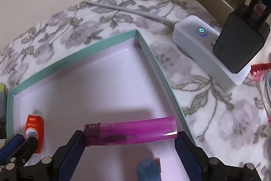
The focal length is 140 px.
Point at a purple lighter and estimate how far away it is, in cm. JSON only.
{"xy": [131, 132], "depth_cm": 11.0}
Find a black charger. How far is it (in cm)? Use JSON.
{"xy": [239, 43], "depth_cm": 9.3}
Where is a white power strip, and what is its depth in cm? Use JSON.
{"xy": [199, 43], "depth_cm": 14.9}
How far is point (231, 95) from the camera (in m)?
0.146
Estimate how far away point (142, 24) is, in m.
0.209
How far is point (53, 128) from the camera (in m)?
0.166
